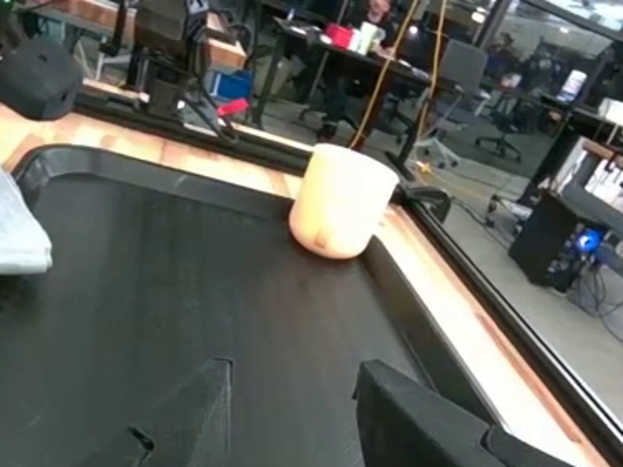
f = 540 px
Which way, left or right, should you tell someone standing behind the camera and facing the same way to turn so the black tray at pixel (x=142, y=316) is straight ahead?
Left
Relative to the black tray at pixel (x=142, y=316), is the camera's pointing error a leftward one?
No
